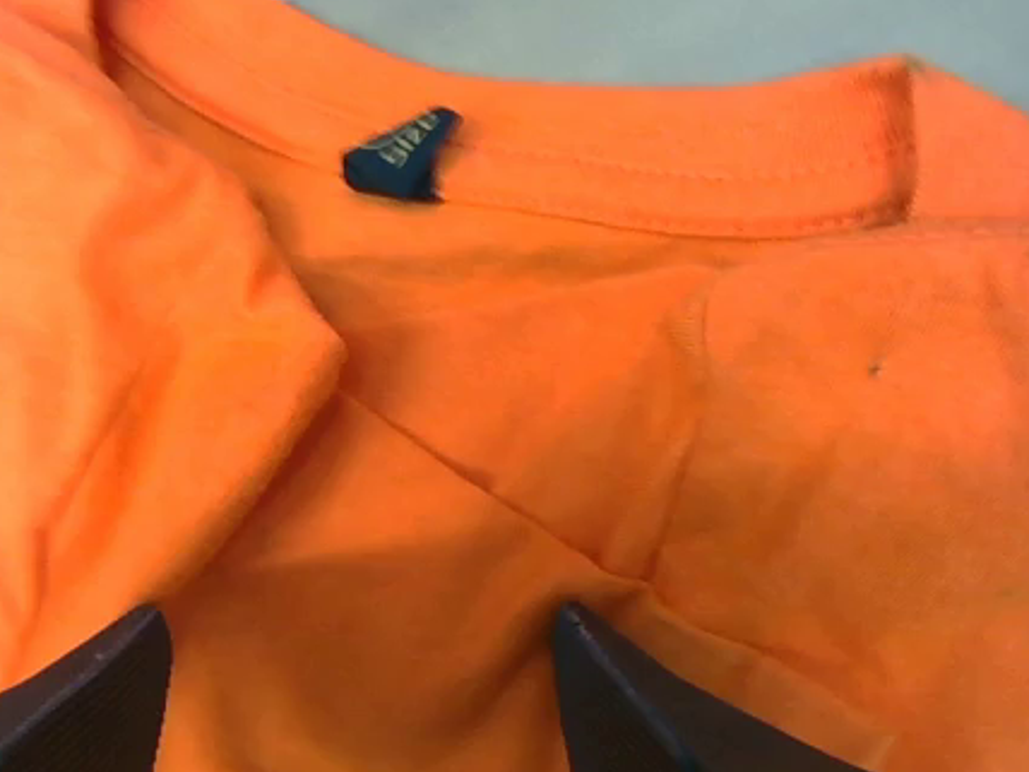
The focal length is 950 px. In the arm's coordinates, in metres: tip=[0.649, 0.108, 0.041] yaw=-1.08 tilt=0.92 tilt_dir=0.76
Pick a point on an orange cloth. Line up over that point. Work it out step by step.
Orange cloth: at (768, 373)
Spot straight below the gripper: (364, 621)
Offset right in the image ~ 0.062 m
Offset up in the image ~ 0.037 m
Image right, in the arm's axes = (cos(yaw), sin(yaw)) = (cos(-1.08), sin(-1.08)) = (0.471, -0.882)
Image up, in the arm's axes = (-sin(yaw), cos(yaw)) = (0.882, 0.471)
Move = offset right * image right + offset up * image up = 0.062 * (0.471, -0.882) + 0.037 * (0.882, 0.471) = (0.062, -0.037) m
Goal = tip + move = (0.649, 0.108) + (0.062, -0.037) = (0.711, 0.071) m
Distance to move = sqrt(0.062**2 + (-0.037)**2) = 0.072 m
Lined up before the move (within 0.02 m)? 0.072 >= 0.02, so no
